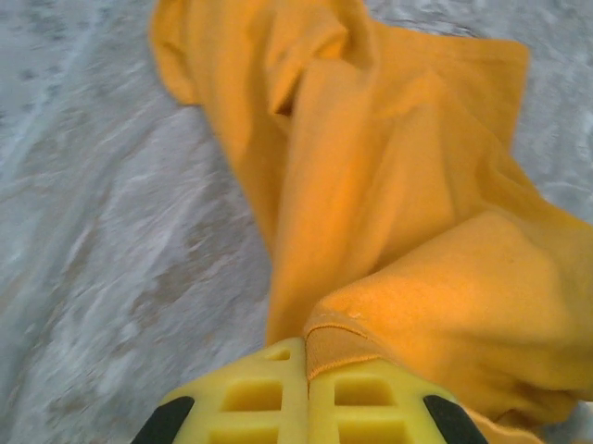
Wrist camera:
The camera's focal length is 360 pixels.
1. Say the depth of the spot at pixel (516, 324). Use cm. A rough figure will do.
about 17 centimetres
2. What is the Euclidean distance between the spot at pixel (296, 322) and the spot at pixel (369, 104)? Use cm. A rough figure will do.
about 16 centimetres
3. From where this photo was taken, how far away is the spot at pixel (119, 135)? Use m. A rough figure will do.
about 0.35 metres
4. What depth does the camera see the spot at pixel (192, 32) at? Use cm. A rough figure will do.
about 35 centimetres
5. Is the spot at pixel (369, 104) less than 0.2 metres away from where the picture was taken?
no
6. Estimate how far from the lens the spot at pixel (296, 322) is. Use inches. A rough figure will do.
about 8 inches
